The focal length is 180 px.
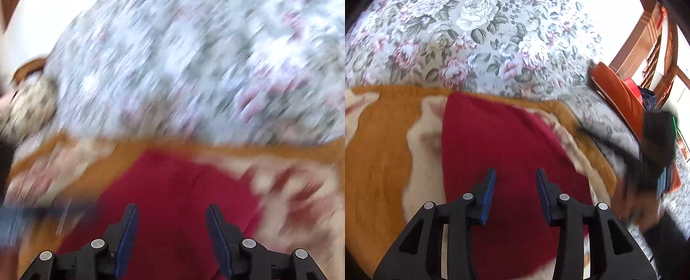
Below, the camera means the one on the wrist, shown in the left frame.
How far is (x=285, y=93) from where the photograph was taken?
290 mm

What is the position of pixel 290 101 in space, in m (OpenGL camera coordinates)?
(0.220, 0.079, -0.286)

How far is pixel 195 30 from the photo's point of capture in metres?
0.376

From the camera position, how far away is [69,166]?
0.449 meters

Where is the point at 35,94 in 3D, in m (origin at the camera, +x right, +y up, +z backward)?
(-0.585, 0.219, -0.606)

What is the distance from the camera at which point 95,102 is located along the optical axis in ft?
1.890

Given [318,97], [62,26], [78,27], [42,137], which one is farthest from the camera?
[62,26]

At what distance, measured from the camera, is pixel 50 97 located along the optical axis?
0.679 meters

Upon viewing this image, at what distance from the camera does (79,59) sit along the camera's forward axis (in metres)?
0.603

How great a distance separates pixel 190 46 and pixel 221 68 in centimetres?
9.8

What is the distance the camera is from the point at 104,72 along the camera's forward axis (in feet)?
1.805

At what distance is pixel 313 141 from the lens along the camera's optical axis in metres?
0.272

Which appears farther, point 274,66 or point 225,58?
point 225,58

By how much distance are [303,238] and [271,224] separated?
0.045 metres

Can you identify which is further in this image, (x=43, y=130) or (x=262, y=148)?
(x=43, y=130)

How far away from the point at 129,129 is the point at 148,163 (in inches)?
10.87

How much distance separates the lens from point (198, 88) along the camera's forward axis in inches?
15.22

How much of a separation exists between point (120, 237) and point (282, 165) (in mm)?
264

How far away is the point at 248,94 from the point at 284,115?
0.082m

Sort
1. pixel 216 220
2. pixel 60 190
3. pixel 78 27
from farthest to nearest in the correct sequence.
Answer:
1. pixel 78 27
2. pixel 60 190
3. pixel 216 220

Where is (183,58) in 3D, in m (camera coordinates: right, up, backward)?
(0.027, 0.194, -0.401)

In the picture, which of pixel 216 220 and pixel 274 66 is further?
pixel 274 66

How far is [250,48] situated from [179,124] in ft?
0.784
